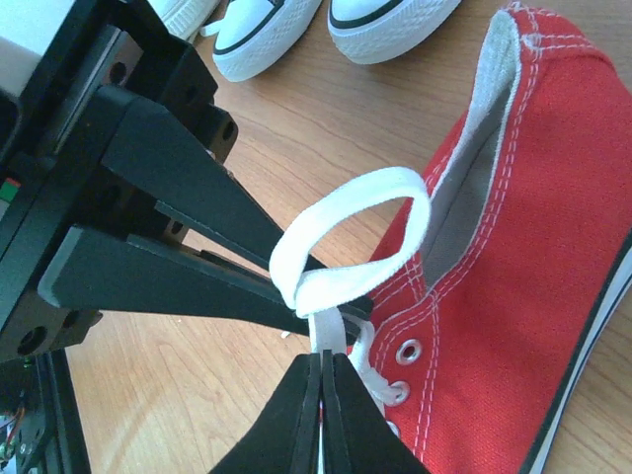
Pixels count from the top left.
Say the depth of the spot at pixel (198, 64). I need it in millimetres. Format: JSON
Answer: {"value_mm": 121}
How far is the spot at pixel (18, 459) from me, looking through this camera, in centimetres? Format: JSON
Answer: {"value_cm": 39.1}
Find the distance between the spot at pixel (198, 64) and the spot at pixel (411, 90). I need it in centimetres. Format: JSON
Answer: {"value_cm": 12.8}
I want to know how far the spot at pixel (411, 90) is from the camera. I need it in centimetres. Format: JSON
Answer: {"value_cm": 21.0}
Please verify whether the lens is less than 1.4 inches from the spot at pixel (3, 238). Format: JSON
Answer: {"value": false}
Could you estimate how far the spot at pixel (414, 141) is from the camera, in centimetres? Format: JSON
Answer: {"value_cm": 20.0}
